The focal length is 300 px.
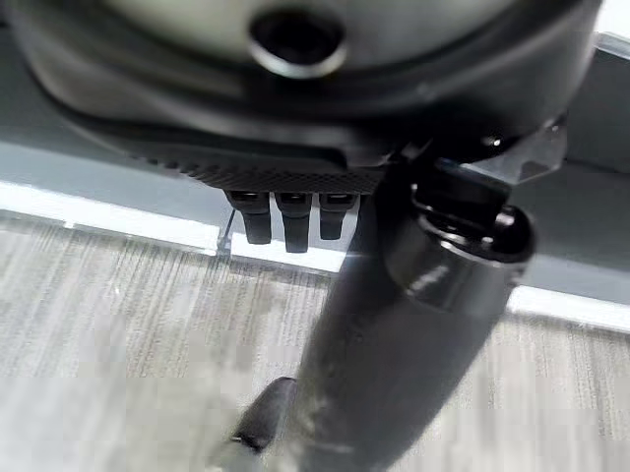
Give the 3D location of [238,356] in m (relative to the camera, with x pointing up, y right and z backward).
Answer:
(-0.193, -0.161, -0.530)

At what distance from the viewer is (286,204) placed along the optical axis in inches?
4.66

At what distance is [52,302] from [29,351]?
0.084m

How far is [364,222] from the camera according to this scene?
66mm

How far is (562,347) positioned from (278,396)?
59.4cm

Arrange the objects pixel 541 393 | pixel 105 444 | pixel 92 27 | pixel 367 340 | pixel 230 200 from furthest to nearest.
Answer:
pixel 541 393 → pixel 105 444 → pixel 230 200 → pixel 367 340 → pixel 92 27

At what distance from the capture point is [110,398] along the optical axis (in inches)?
19.01

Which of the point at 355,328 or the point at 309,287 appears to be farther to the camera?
the point at 309,287

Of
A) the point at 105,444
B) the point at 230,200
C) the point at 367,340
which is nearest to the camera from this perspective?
the point at 367,340

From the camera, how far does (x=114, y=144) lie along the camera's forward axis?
2.37 inches

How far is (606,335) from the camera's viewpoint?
654mm

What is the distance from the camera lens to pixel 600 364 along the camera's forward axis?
0.629m

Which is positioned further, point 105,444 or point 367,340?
point 105,444

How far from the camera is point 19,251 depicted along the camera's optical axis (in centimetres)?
53.7

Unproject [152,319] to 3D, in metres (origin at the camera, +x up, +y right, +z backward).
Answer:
(-0.126, -0.313, -0.529)

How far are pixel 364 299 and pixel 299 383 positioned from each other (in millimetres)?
34

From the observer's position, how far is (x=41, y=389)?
0.475m

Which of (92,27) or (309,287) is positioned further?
(309,287)

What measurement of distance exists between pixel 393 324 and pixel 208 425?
1.804ft

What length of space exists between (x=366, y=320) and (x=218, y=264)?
55.8 centimetres

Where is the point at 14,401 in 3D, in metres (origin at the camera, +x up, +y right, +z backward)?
(-0.246, -0.504, -0.465)

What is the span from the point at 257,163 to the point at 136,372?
0.576m

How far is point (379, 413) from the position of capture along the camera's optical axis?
6.9 cm
